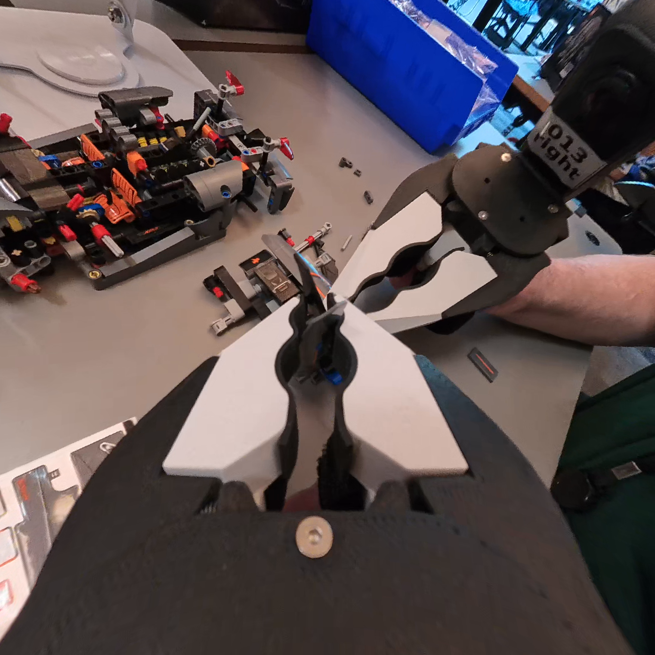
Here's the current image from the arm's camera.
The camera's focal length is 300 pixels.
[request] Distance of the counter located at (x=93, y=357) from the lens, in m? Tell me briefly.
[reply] Roughly 0.168 metres from the viewpoint.
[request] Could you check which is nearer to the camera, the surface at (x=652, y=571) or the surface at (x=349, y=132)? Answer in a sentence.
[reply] The surface at (x=652, y=571) is the nearer one.
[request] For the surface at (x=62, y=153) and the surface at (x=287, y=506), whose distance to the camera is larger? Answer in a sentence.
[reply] It would be the surface at (x=62, y=153).
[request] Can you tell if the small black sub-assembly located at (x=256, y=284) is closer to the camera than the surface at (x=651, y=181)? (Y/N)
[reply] Y
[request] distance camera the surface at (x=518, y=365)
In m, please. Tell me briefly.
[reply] Around 0.320 metres.
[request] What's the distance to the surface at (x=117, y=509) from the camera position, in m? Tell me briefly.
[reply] About 0.055 metres.
